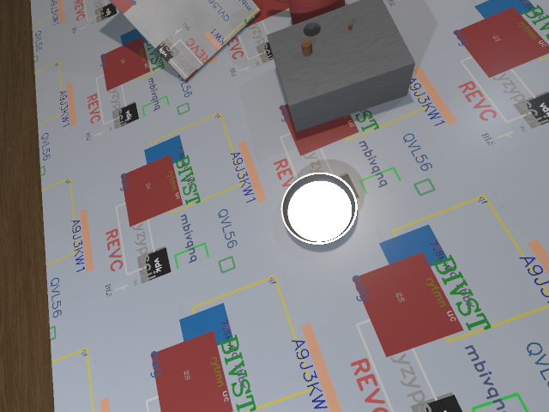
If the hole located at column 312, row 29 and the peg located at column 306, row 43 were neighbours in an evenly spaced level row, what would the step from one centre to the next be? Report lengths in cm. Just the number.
3.0
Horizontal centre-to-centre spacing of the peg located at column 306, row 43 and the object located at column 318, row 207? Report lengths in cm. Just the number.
16.6
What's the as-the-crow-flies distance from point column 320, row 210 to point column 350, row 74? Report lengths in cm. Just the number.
14.2
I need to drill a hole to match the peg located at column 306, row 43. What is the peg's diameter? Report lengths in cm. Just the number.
1.1
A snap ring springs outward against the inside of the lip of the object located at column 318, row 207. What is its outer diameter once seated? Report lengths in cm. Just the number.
7.4
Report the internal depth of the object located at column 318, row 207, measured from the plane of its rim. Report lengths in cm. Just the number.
1.1
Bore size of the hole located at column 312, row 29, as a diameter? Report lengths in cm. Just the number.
2.0
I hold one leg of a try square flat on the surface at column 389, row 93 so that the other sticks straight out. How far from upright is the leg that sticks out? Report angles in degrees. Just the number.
90
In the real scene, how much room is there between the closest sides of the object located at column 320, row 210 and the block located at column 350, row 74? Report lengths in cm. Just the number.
6.3
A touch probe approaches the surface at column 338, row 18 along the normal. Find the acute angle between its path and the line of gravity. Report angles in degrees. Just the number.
0
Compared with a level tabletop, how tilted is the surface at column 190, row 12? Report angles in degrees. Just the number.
35
